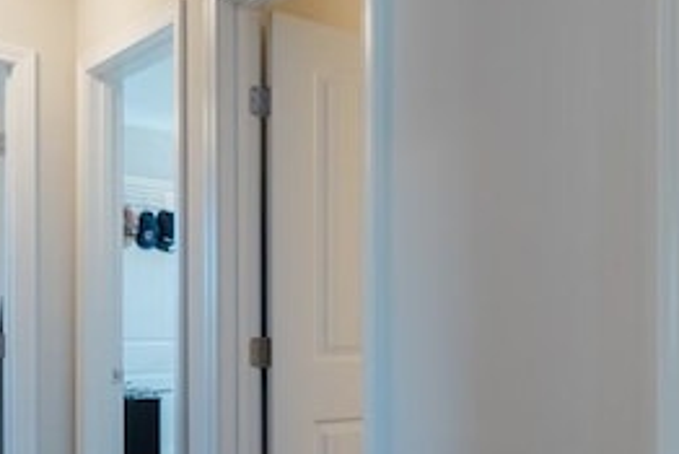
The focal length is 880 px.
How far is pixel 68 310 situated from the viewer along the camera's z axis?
333 cm

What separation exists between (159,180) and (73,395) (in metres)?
2.21

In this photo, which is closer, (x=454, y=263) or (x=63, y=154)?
(x=454, y=263)

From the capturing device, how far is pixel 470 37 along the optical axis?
1.82 meters

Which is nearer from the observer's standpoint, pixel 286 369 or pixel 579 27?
pixel 579 27

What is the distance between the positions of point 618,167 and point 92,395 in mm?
2343

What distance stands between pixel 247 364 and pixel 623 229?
52.7 inches

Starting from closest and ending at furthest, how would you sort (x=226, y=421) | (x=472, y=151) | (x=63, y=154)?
(x=472, y=151) < (x=226, y=421) < (x=63, y=154)

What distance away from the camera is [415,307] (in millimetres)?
1901

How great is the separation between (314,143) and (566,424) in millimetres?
1397

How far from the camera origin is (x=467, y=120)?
1.81 meters

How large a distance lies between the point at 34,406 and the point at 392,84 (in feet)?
6.32

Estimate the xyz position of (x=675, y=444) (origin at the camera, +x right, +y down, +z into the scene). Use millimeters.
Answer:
(538, 347, 1335)

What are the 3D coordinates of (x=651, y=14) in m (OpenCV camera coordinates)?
(0.52, -0.35, 1.46)

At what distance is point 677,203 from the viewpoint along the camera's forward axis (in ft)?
4.53

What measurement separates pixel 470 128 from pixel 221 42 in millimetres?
1062

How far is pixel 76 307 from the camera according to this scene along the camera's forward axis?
3332 millimetres

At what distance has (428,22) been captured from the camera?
1933 millimetres

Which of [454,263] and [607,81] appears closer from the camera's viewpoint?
[607,81]

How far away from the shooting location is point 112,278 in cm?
337

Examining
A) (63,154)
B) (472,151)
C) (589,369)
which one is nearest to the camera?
(589,369)

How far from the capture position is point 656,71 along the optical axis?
1.44m

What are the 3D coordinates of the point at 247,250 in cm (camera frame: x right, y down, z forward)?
(-25, 7, 257)
